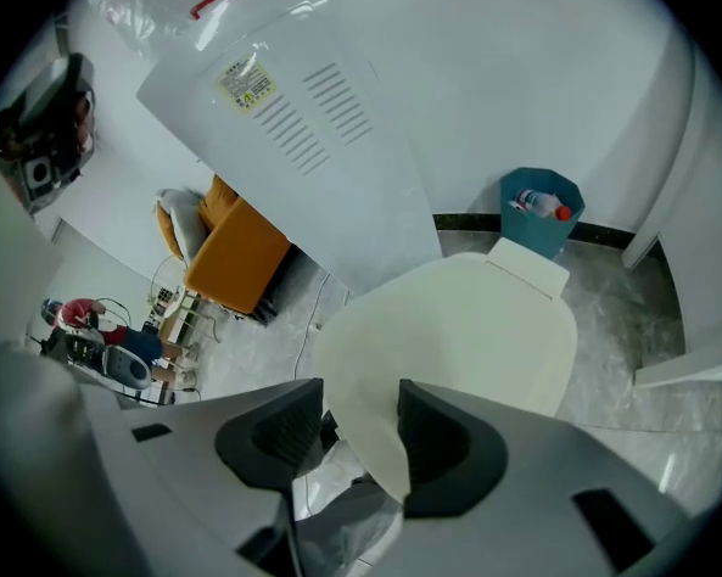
camera proximity the spot at (324, 205) vs the spot at (365, 138) = spot at (365, 138)
camera proximity the spot at (270, 146) vs the spot at (314, 169) = spot at (270, 146)
camera proximity the spot at (268, 129) vs the spot at (231, 203) = spot at (268, 129)
the spot at (201, 263) distance from lens (millimeters) = 705
line length the spot at (365, 138) to the spot at (268, 129) (millimeters) = 143
